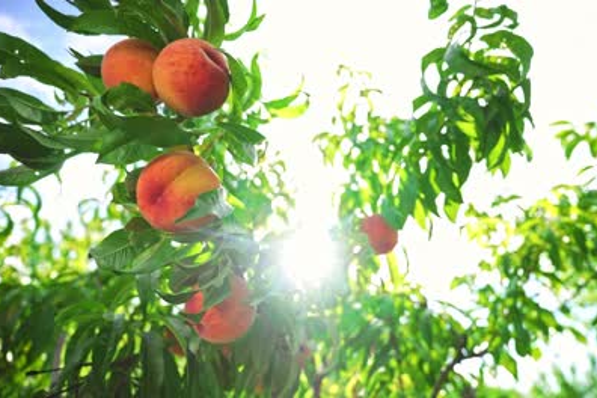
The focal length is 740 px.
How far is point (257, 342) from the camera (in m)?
0.92
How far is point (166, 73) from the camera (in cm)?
62.1
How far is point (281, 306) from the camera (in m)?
0.91
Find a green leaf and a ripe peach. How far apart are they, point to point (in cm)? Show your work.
Green leaf: at (30, 62), depth ≈ 64.1 cm
Ripe peach: at (174, 190), depth ≈ 63.5 cm
Offset in the image plane ≈ 16.8 cm
Depth offset = 64.1 − 63.5 = 0.6 cm
Total distance = √(offset in the image plane² + depth offset²) = √(16.8² + 0.6²) = 16.8 cm
